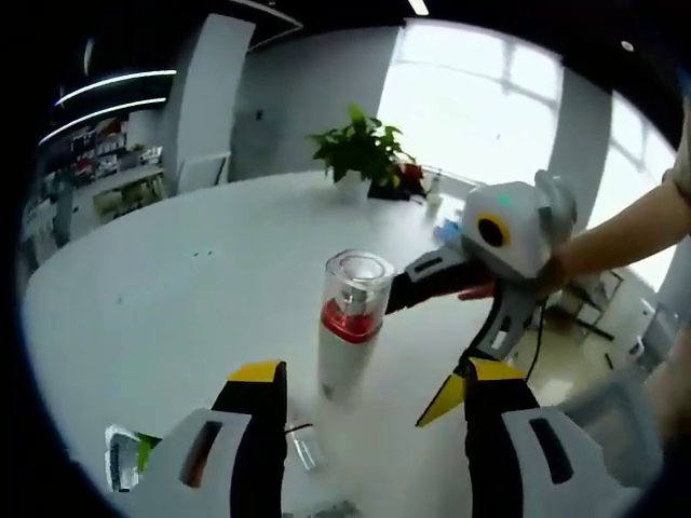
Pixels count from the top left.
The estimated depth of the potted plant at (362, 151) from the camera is 78 cm.
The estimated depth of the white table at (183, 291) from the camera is 29 cm.
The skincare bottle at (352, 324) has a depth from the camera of 15 cm.
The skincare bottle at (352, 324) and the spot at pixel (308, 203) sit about 71 cm from each other.
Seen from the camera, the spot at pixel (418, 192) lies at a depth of 131 cm.
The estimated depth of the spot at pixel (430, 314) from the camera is 38 cm.
